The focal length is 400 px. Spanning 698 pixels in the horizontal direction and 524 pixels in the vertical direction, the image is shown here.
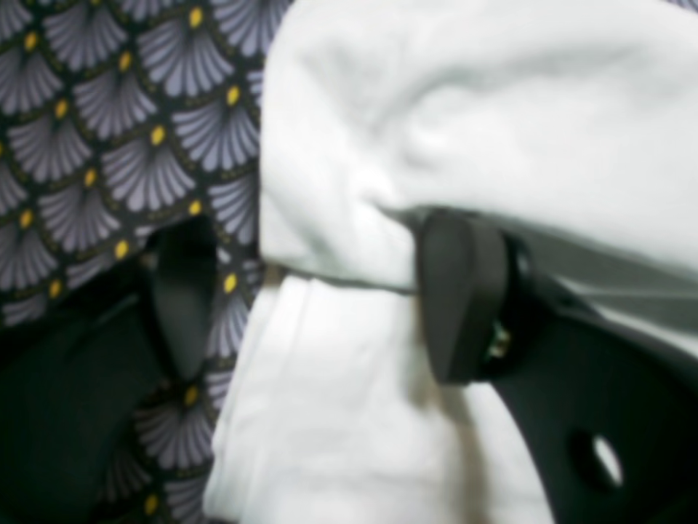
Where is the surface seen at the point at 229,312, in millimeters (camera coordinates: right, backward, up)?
(-41, -131, -17)

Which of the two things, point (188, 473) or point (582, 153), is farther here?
point (188, 473)

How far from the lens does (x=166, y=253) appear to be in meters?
0.081

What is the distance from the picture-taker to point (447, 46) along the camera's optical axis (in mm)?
104

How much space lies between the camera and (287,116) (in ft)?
0.340

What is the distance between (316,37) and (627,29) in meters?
0.083

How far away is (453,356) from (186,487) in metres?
0.105

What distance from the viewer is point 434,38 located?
0.105 m

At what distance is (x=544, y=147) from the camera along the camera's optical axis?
10.8 cm

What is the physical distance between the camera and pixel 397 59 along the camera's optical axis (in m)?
0.106

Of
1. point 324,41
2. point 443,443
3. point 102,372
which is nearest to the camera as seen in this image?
point 102,372

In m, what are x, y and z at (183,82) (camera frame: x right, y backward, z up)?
(-0.056, -0.131, 0.061)

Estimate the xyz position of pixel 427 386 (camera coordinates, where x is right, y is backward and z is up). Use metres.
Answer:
(0.024, -0.125, -0.039)

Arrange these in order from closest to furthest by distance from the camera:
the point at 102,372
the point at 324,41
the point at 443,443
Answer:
the point at 102,372 < the point at 324,41 < the point at 443,443

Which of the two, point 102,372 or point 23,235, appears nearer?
point 102,372

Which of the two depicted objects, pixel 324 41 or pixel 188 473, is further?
pixel 188 473

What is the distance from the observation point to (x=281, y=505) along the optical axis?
12.3cm

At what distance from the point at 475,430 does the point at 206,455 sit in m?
0.088

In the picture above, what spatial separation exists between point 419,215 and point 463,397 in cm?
5.9

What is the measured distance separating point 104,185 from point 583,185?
0.483 ft

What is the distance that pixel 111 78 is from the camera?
5.16 inches

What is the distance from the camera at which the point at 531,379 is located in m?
0.079

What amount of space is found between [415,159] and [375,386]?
0.228ft
